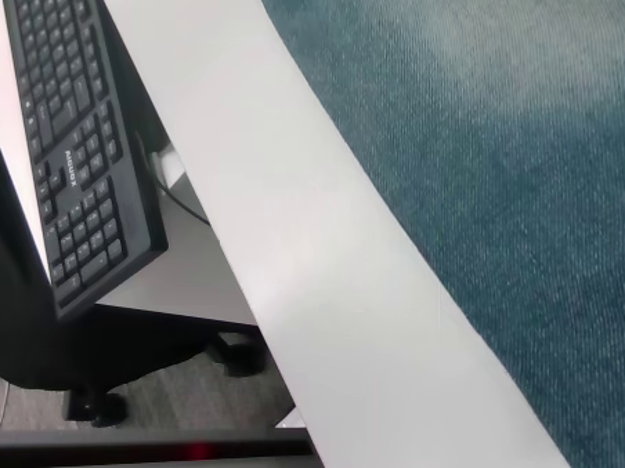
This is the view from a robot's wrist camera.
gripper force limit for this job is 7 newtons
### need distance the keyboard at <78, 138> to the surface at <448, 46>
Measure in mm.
467

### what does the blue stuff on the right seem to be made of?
denim-like fabric

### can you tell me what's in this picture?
a tilted view of a white surface with blue denim-like fabric on the right, a black keyboard on the left, and what look like chair wheels on a grey floor below.

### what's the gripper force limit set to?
7 newtons

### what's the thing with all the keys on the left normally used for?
typing on a computer

